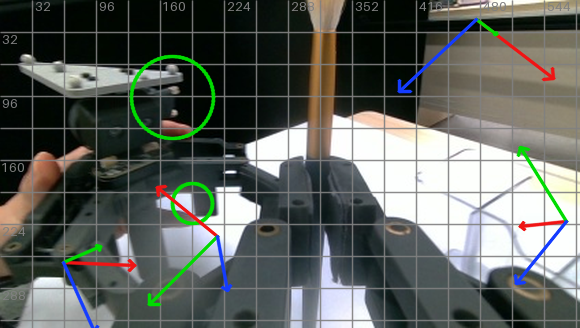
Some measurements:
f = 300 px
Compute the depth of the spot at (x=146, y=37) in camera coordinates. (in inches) About 31.1 inches.
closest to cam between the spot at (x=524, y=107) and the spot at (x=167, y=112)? The spot at (x=167, y=112).
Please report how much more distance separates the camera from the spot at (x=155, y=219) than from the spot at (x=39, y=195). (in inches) About 1.5 inches.
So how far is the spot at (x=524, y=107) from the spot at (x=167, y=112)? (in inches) About 59.6 inches.
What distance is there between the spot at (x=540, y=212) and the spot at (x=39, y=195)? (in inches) About 12.4 inches.
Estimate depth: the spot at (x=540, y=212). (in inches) About 7.4 inches.
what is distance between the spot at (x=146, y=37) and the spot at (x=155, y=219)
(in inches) About 29.1 inches.
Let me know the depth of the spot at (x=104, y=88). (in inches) About 6.5 inches.
